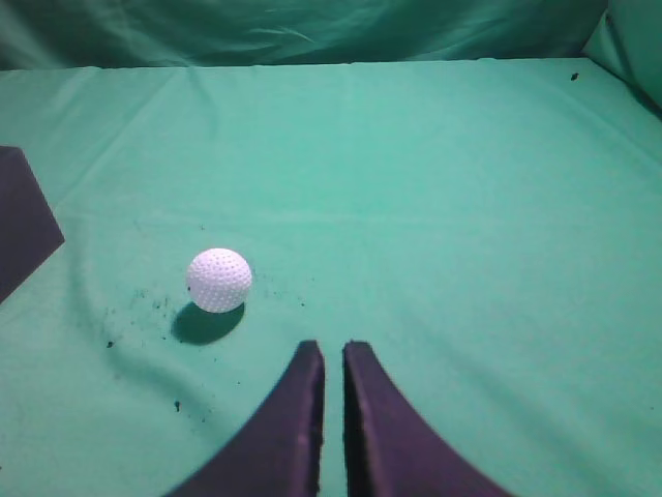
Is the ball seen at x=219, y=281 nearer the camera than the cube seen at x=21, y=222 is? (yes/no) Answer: yes
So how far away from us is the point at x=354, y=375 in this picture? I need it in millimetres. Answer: 98 mm
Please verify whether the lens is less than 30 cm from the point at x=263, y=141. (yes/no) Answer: no
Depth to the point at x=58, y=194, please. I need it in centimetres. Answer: 43.6 cm
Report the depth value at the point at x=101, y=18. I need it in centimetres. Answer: 65.5 cm
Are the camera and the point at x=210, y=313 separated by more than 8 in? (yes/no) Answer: yes
